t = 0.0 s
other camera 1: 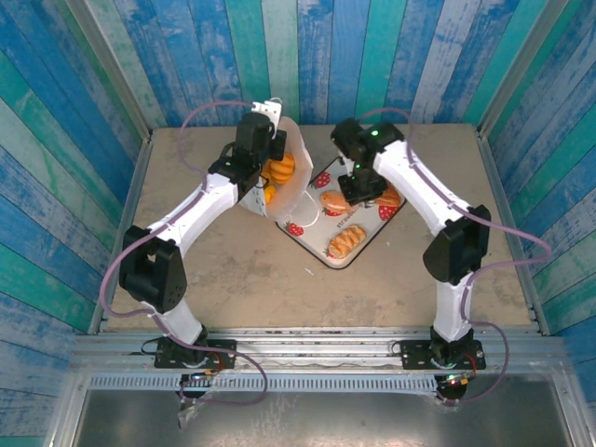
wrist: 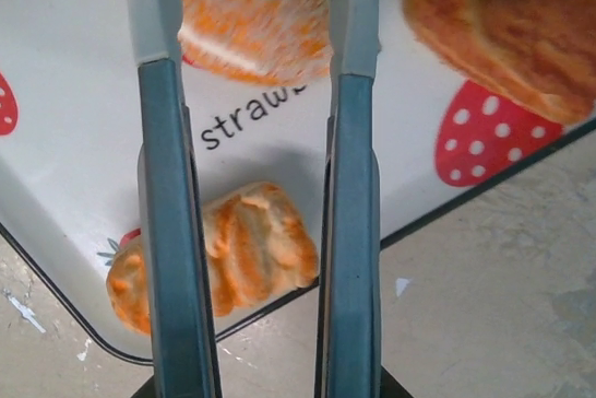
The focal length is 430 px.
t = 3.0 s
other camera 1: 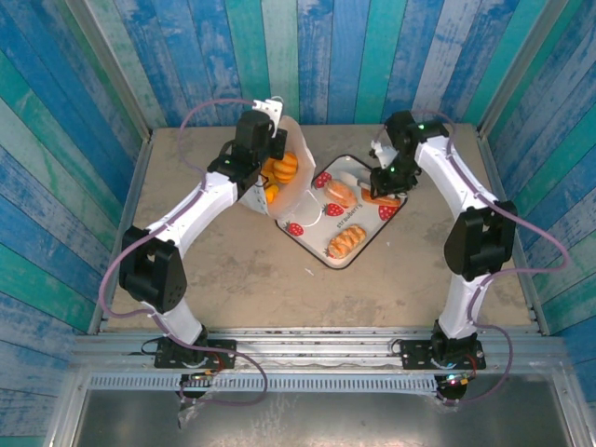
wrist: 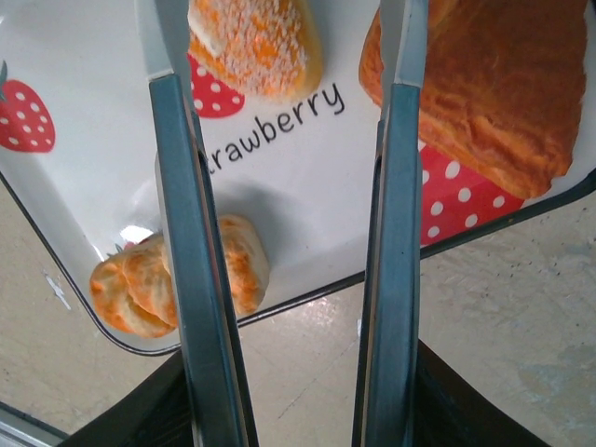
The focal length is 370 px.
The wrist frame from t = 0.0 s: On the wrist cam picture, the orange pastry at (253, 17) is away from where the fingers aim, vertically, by 70 millimeters up.
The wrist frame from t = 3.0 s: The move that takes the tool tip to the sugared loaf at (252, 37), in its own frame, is 24 millimeters to the left, 71 millimeters up and 114 millimeters forward.
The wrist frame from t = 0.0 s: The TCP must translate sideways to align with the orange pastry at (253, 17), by 8 millimeters to the left.
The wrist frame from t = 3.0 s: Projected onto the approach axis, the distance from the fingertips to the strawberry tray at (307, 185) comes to 140 millimeters.
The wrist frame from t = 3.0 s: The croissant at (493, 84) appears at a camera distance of 150 millimeters.
